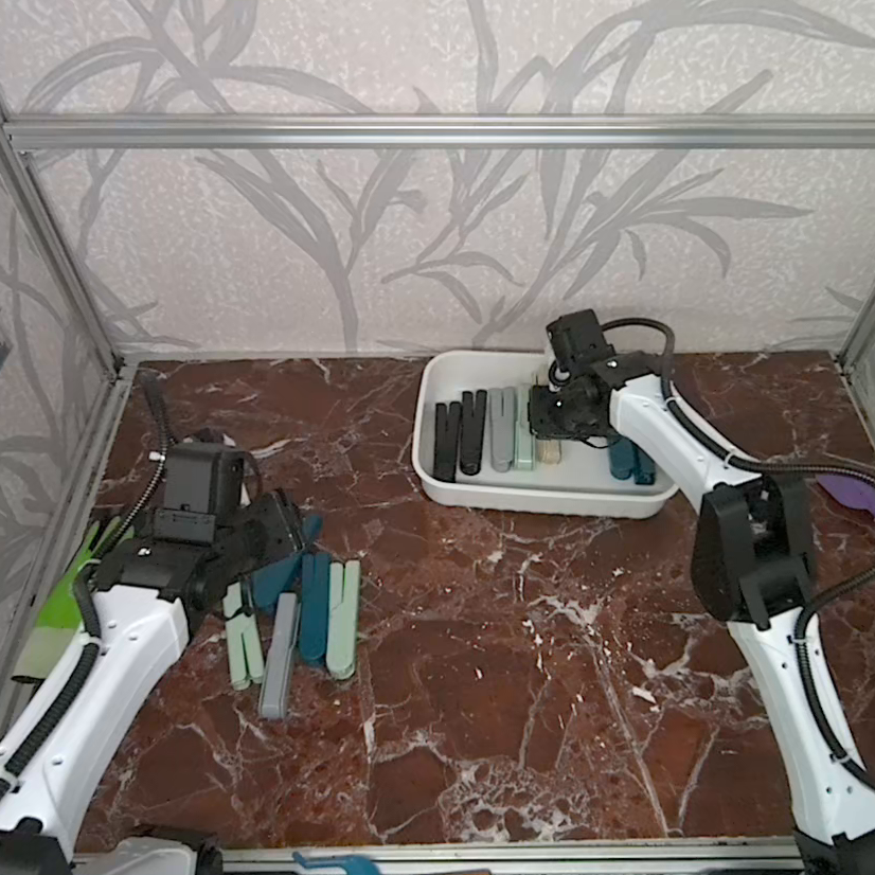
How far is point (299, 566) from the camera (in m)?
0.98
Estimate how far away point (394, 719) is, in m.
0.88
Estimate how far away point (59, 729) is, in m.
0.46
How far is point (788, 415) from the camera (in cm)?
116.2
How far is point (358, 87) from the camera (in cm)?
94.0
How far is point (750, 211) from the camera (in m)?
1.08
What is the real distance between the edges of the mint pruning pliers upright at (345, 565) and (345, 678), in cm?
13.8
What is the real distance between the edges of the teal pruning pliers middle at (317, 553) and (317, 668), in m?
0.14
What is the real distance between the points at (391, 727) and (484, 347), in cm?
61.6
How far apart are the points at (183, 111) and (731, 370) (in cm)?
86.6
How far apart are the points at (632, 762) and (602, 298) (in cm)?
65.9
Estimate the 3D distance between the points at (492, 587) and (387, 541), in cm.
15.1
